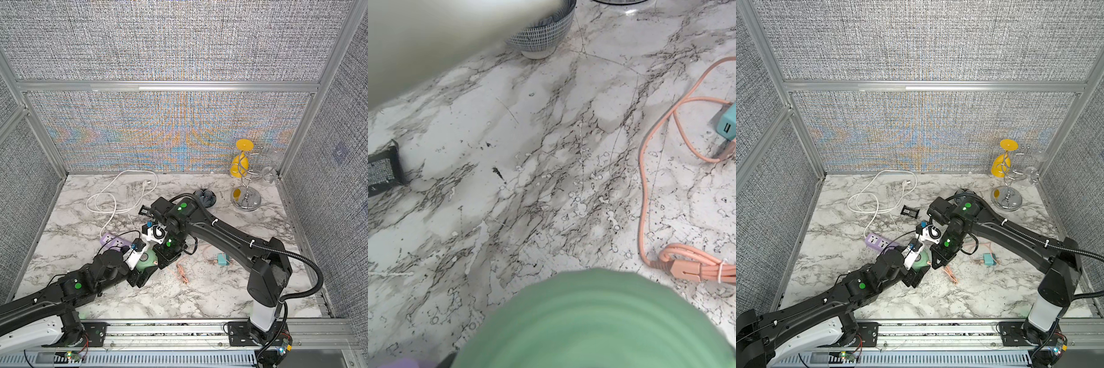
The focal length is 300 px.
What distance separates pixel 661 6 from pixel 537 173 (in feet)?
1.092

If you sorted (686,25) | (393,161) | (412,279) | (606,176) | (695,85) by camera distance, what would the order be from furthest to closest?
(686,25)
(695,85)
(393,161)
(606,176)
(412,279)

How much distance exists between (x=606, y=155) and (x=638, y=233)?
3.41 inches

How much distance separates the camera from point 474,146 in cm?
33.0

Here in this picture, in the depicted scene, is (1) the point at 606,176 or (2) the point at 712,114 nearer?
(1) the point at 606,176

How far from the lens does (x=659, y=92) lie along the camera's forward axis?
34.4cm

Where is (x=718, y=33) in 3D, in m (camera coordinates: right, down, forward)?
(0.234, -0.196, 0.397)

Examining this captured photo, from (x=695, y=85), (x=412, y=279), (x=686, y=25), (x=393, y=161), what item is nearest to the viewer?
(x=412, y=279)

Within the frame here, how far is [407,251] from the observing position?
0.272 metres

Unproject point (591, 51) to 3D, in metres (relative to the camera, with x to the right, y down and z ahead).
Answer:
(0.055, -0.164, 0.401)

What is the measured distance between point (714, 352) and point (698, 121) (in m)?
0.304

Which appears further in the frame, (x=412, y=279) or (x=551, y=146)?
(x=551, y=146)

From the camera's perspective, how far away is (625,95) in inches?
13.71

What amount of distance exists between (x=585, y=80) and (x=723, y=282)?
261 mm

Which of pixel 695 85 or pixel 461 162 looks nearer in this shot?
pixel 461 162

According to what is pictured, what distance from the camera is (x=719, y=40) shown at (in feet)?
1.270

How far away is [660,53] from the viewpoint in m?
0.384

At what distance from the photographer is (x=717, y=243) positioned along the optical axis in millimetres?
239

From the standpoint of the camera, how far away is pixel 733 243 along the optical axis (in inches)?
9.32

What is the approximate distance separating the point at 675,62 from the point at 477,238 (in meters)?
0.310

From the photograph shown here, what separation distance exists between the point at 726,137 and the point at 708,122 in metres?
0.027

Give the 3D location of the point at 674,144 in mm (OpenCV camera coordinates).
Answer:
(130, -38, 301)

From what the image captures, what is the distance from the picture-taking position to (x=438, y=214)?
0.289 metres
